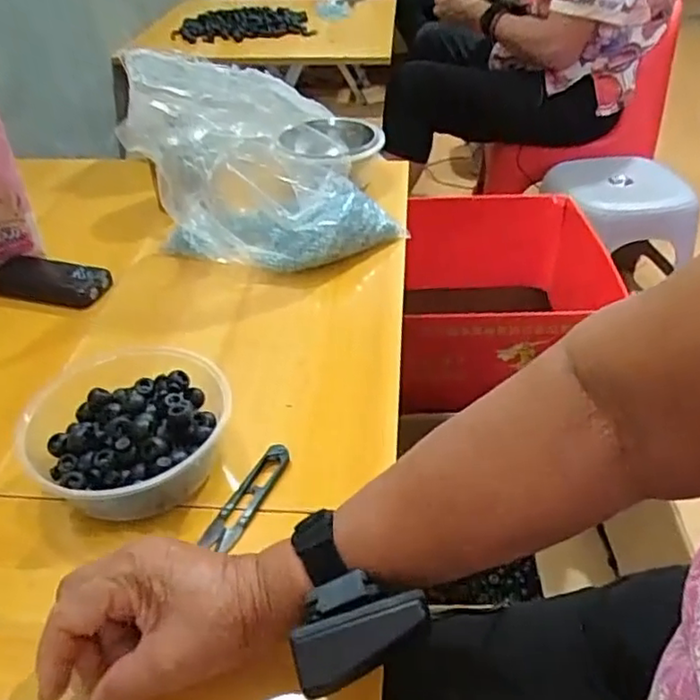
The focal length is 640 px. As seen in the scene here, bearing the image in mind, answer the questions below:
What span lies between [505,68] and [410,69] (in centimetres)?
23.2

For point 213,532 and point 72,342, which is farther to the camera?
point 72,342

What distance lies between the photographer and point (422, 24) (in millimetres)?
1776

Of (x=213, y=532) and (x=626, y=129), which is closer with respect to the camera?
(x=213, y=532)

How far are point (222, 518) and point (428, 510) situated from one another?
172 millimetres

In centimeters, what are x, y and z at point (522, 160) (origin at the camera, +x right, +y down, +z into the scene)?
(38.5, -42.3, 143.7)

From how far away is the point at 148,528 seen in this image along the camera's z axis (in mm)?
436

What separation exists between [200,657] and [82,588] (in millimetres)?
72

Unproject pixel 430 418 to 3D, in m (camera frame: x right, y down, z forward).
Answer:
(0.114, 0.097, 0.912)

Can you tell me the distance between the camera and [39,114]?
126.8cm

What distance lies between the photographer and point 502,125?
57.38 inches

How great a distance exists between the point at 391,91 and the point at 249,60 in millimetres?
303

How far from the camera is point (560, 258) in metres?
1.194

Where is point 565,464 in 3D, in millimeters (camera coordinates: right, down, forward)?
(104, 55, 310)

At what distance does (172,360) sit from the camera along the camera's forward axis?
1.638 ft

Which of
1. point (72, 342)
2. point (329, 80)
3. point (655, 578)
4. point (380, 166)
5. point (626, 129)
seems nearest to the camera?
point (655, 578)

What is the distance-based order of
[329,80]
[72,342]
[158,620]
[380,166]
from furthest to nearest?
[329,80], [380,166], [72,342], [158,620]

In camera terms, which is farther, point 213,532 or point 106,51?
point 106,51

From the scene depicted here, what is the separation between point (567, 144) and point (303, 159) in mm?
962

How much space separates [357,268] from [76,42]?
93.6cm

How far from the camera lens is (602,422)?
0.989 ft

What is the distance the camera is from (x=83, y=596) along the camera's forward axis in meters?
0.331

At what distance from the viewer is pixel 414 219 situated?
1134 mm
